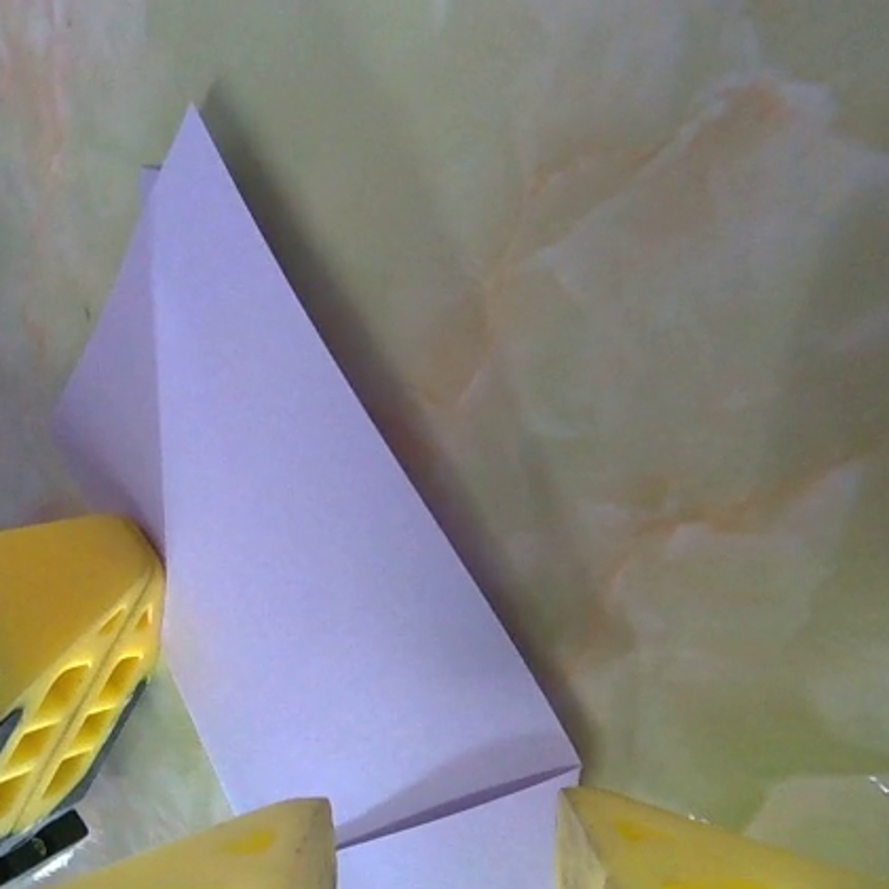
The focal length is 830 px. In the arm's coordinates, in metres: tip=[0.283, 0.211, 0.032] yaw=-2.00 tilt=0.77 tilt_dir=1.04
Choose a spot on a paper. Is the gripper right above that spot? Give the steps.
Paper: at (345, 666)
Going straight down, the gripper lands at: (546, 750)
Gap right in the image ≈ -0.038 m
Gap up in the image ≈ -0.003 m
Image right, in the arm's axes = (cos(yaw), sin(yaw)) = (cos(-2.00), sin(-2.00)) = (-0.416, -0.909)
Image up, in the arm's axes = (-sin(yaw), cos(yaw)) = (0.909, -0.416)
Move = gap right * image right + gap up * image up = -0.038 * (-0.416, -0.909) + (-0.003) * (0.909, -0.416) = (0.013, 0.036) m
Target = tip + move = (0.283, 0.211) + (0.013, 0.036) = (0.296, 0.247) m
Length of the move = sqrt(0.013^2 + 0.036^2) = 0.038 m
Lined up (within 0.02 m)? 0.038 >= 0.02, so no
